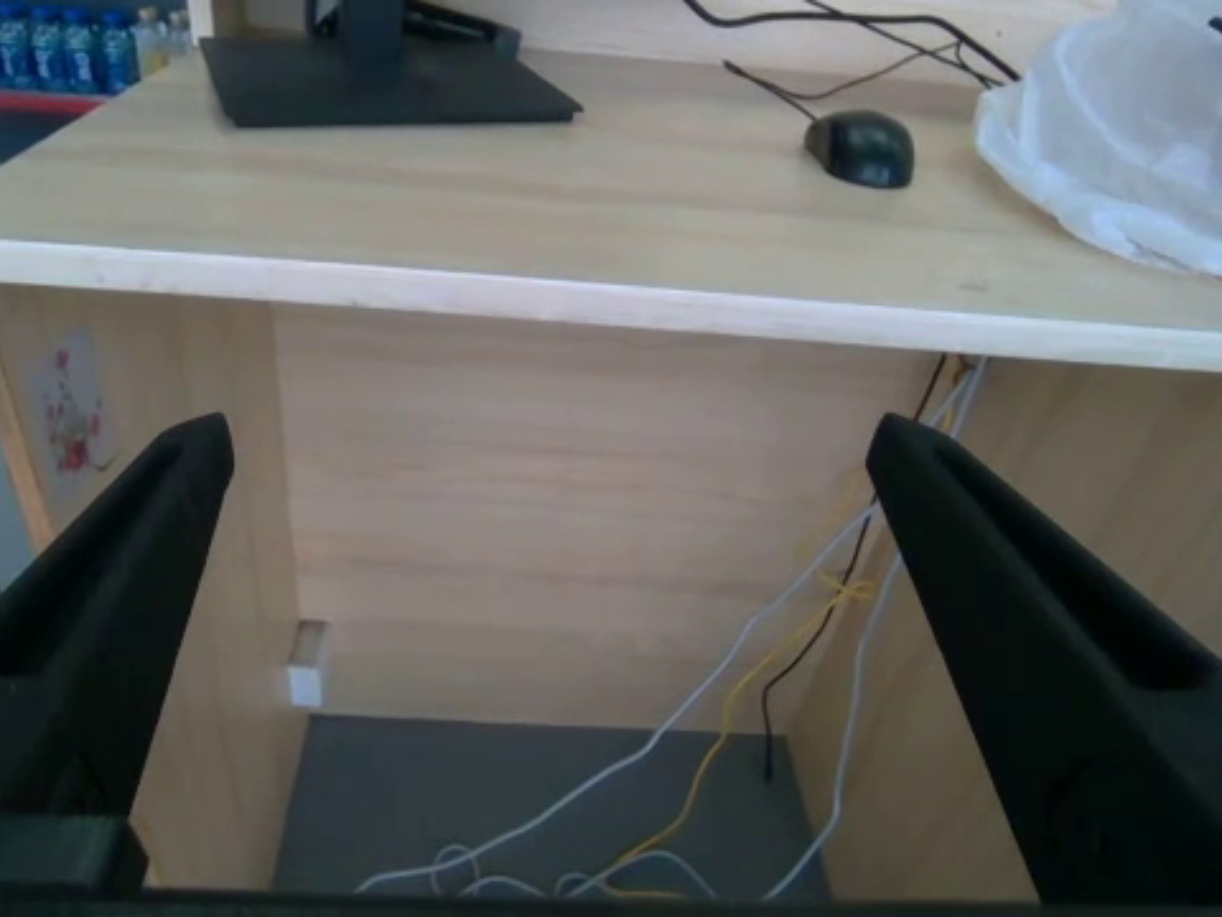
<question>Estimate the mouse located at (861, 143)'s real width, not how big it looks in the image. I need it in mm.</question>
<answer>61 millimetres</answer>
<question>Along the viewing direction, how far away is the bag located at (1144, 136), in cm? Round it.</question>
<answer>41 centimetres</answer>
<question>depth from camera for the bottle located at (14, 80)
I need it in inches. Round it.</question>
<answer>64 inches</answer>
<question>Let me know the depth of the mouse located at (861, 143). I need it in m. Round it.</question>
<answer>0.49 metres</answer>
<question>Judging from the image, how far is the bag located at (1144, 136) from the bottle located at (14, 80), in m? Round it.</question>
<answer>1.86 metres</answer>
